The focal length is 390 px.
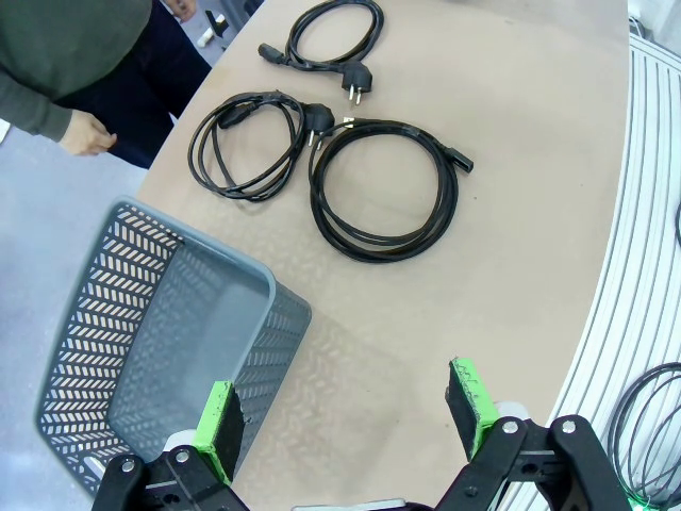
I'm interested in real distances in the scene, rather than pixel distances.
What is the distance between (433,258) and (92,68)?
2.416 ft

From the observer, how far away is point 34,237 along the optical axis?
5.584 feet

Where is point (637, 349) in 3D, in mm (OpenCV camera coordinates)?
(331, 99, 328)

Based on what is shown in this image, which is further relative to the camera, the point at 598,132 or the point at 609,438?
the point at 598,132

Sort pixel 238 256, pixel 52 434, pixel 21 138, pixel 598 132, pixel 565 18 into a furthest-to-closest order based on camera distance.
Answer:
1. pixel 21 138
2. pixel 565 18
3. pixel 598 132
4. pixel 52 434
5. pixel 238 256

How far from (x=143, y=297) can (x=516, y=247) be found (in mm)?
442

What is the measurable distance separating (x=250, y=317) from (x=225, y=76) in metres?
0.369

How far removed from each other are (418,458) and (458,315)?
0.496ft

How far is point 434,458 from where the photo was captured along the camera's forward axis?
0.343 meters

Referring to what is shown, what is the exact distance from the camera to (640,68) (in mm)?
392

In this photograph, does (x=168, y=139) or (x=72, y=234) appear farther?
(x=72, y=234)

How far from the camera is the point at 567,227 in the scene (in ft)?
1.199

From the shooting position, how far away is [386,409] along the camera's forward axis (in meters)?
0.366

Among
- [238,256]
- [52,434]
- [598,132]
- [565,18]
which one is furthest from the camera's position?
[565,18]

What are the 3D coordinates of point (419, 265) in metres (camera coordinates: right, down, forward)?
(0.082, 0.005, 0.393)

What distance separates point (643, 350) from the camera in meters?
0.326

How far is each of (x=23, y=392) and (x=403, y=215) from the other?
2.226 m

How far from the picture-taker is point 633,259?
1.151ft

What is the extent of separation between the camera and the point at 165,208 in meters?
0.488

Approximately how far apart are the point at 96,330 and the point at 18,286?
201.3cm

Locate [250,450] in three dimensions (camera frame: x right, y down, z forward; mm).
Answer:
(-100, 212, 385)

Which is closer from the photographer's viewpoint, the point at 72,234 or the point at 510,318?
the point at 510,318

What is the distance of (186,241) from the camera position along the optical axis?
443 mm
